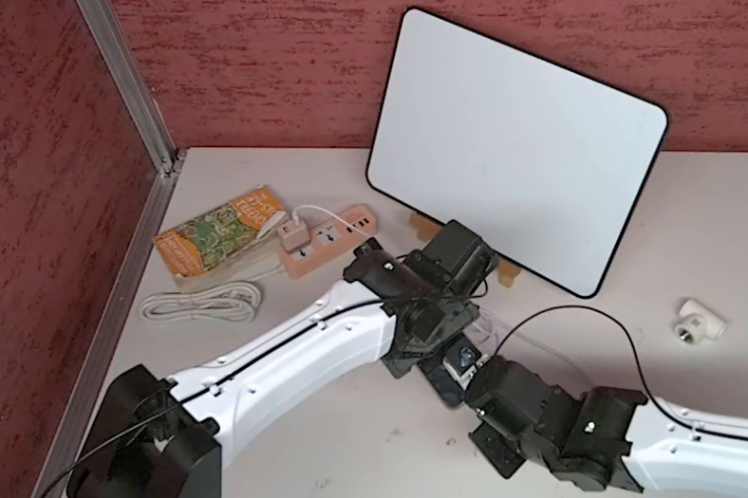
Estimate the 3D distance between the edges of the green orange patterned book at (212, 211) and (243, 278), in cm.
13.4
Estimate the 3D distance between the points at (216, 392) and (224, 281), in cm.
61.3
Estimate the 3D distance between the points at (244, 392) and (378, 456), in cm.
45.5
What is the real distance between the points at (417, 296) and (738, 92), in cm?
82.2
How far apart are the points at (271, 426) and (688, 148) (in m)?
0.99
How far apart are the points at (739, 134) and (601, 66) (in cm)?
30.8
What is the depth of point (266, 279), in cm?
104.6
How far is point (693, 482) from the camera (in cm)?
54.1
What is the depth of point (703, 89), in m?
1.16
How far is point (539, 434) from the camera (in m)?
0.61
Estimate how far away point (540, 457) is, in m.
0.64
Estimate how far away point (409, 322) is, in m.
0.60
